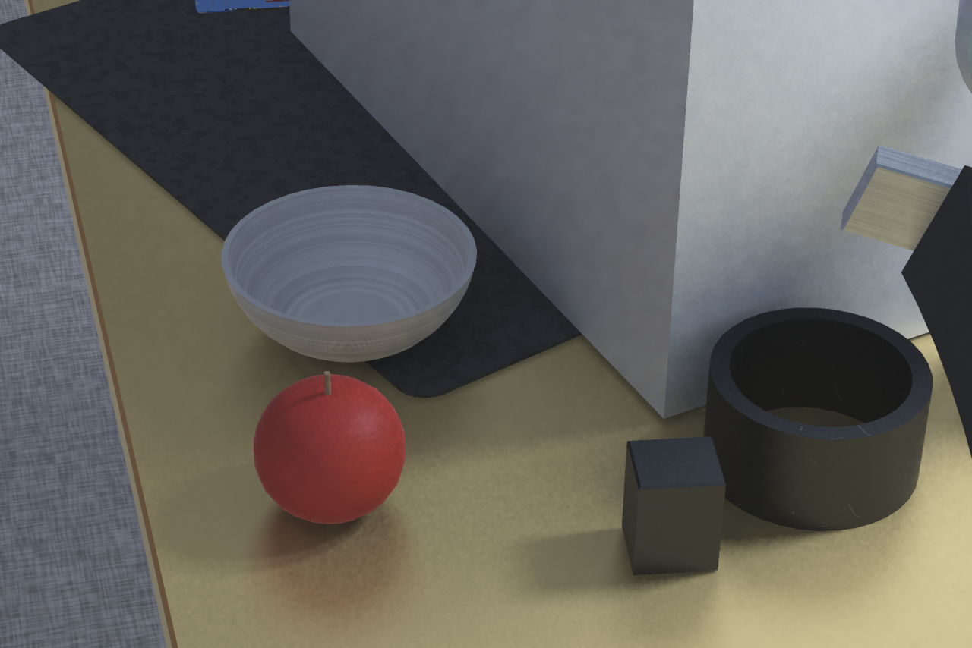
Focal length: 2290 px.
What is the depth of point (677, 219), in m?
0.944
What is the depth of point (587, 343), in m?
1.052
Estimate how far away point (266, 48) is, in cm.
127.3
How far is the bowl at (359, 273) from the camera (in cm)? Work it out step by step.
Actual size ≈ 11.0 cm
Endpoints: (224, 273), (472, 273)
Apparent size = 472 - 224 = 248 px
Depth = focal length * actual size / apparent size = 2290 * 11.0 / 248 = 101.6 cm
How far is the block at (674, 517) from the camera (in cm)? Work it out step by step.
Actual size ≈ 5.4 cm
Endpoints: (670, 438), (677, 572)
Apparent size = sqrt((677 - 670)^2 + (572 - 438)^2) = 134 px
Depth = focal length * actual size / apparent size = 2290 * 5.4 / 134 = 92.3 cm
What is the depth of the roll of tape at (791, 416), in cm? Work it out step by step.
Actual size ≈ 9.0 cm
Endpoints: (705, 409), (925, 429)
Apparent size = sqrt((925 - 705)^2 + (429 - 409)^2) = 221 px
Depth = focal length * actual size / apparent size = 2290 * 9.0 / 221 = 93.3 cm
